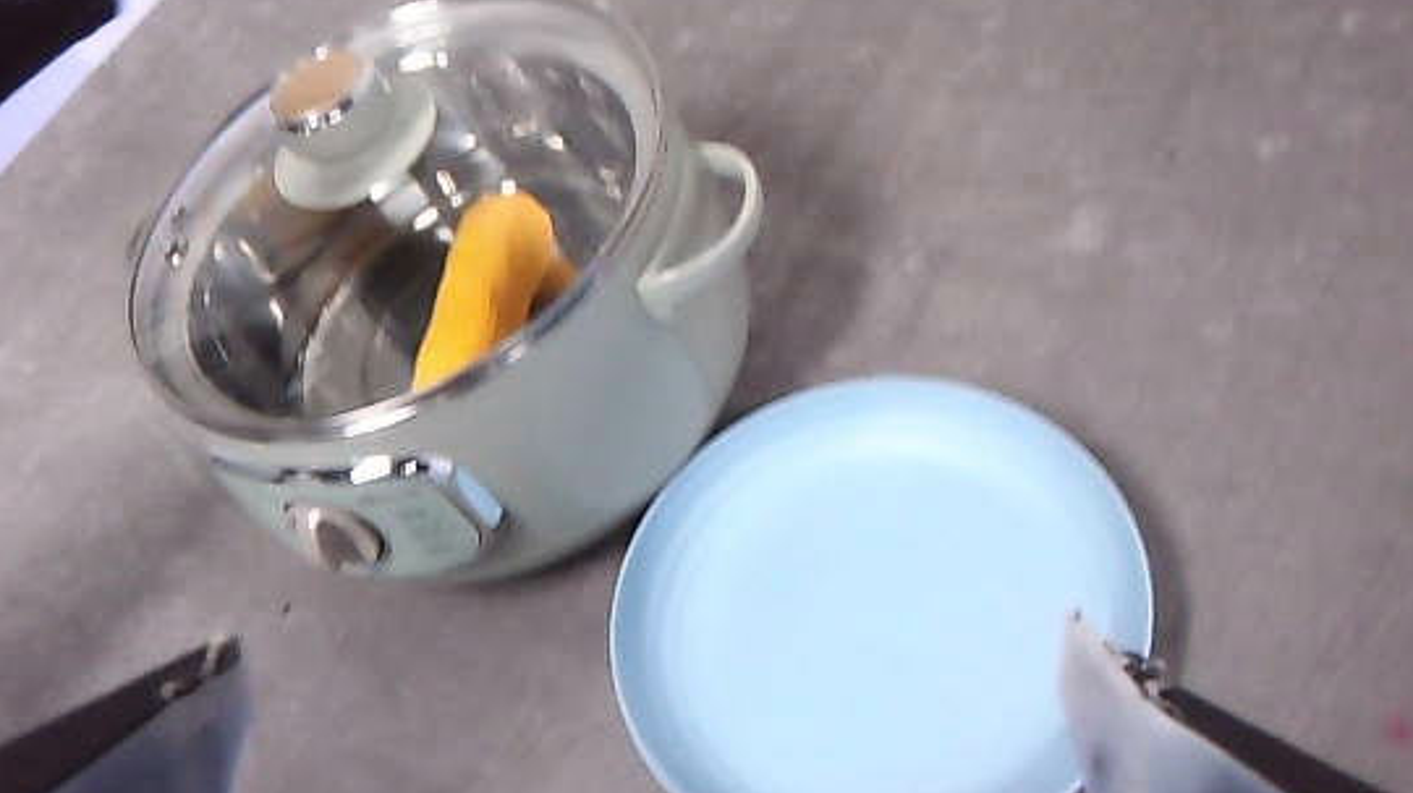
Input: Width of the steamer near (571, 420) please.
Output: 22.9 cm
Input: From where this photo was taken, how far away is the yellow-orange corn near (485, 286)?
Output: 50.9 cm
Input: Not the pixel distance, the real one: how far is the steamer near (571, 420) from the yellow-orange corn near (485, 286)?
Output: 10.2 cm
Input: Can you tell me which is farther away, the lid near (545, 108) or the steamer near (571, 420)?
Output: The lid
